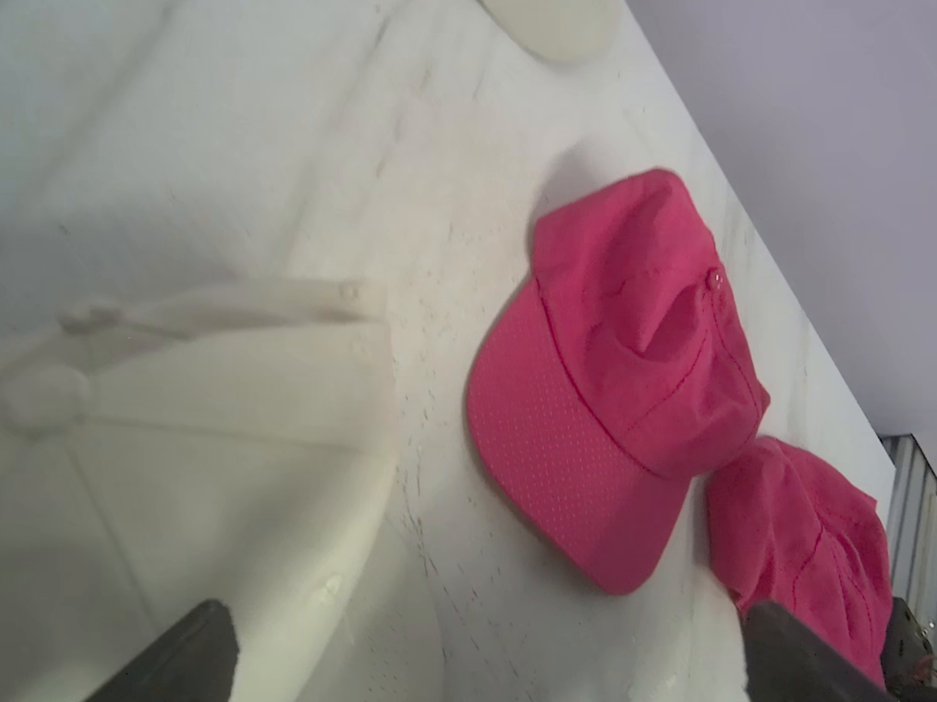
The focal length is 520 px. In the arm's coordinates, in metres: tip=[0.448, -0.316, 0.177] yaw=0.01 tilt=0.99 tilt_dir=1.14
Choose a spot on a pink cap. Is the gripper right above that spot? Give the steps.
Pink cap: at (616, 398)
Spot straight below the gripper: (292, 594)
Offset right in the picture: about 0.161 m
Offset up in the picture: about 0.094 m
Picture right, in the arm's axes = (cos(yaw), sin(yaw)) = (cos(0.01), sin(0.01)) = (1.000, 0.010)
Picture up, in the arm's axes = (-sin(yaw), cos(yaw)) = (-0.010, 1.000)
Move = offset right * picture right + offset up * picture up = 0.161 * (1.000, 0.010) + 0.094 * (-0.010, 1.000) = (0.160, 0.096) m
New position = tip + move = (0.448, -0.316) + (0.160, 0.096) = (0.608, -0.220) m
Distance to move = sqrt(0.160^2 + 0.096^2) = 0.187 m
Lined up (within 0.02 m)? 0.187 >= 0.02, so no
